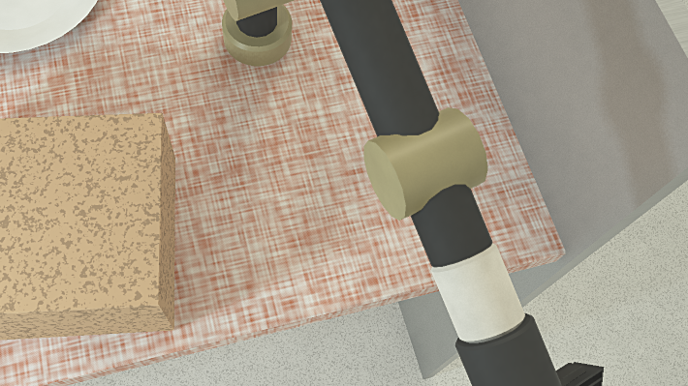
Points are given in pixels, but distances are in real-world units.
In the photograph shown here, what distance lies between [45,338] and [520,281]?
0.544 m

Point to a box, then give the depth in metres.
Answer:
[36, 229], 0.586 metres

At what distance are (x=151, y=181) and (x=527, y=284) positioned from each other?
0.467 meters

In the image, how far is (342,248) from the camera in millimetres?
706

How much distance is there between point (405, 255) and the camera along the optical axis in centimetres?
70.9

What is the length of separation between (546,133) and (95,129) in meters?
0.444

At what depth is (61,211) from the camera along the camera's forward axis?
0.595 metres

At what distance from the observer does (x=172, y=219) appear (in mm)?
678

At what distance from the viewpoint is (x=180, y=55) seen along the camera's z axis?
78.4cm

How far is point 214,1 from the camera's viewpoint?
0.819 metres

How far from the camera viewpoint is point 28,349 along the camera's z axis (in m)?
0.635

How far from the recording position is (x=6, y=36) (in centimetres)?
76.4

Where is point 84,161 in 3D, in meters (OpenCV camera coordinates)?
(-0.236, -0.029, 0.617)

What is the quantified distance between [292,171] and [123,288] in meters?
0.234

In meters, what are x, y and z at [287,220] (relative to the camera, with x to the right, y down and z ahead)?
(-0.059, 0.028, 0.713)
